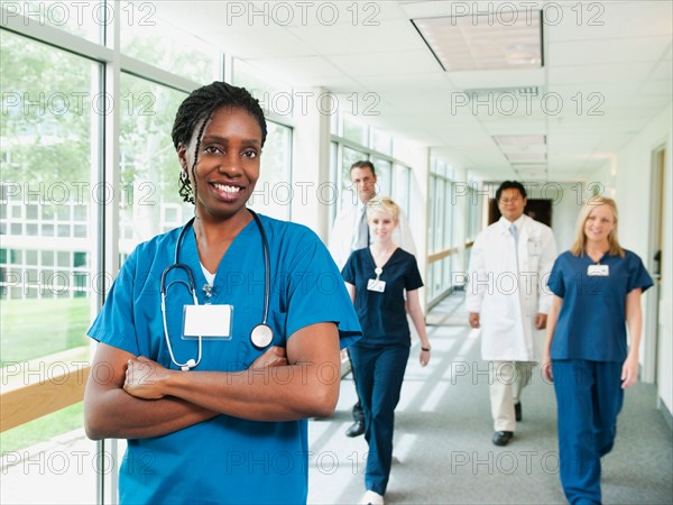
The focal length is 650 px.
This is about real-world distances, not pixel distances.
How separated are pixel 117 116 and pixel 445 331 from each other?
595cm

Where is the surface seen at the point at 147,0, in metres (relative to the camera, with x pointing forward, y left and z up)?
(2.88, 0.84, 1.11)

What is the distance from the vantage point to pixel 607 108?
17.8 ft

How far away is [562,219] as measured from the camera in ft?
61.2

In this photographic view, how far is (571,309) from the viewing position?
2.96m

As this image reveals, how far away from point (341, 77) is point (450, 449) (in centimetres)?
253

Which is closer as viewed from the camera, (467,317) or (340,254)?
(340,254)

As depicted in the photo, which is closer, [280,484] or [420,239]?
[280,484]

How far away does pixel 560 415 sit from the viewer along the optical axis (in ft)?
9.82

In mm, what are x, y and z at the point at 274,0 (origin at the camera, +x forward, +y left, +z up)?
(2869, 275, 1111)

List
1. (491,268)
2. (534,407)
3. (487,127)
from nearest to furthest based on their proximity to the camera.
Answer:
(491,268), (534,407), (487,127)

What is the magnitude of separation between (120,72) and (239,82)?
145 centimetres

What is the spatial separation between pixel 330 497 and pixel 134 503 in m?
2.13

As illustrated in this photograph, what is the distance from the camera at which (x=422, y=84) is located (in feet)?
15.3

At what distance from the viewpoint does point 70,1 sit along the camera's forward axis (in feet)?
8.43

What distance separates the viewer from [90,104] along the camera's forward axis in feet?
8.91

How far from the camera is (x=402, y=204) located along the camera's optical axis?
8.88 metres

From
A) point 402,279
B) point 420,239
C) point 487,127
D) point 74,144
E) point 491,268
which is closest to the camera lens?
point 74,144

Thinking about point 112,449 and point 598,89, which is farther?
point 598,89

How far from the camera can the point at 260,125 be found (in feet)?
4.13

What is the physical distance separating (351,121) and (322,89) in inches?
58.2

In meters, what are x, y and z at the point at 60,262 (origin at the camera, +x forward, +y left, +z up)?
(2.65, 1.13, -0.04)

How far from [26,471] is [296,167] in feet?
9.60
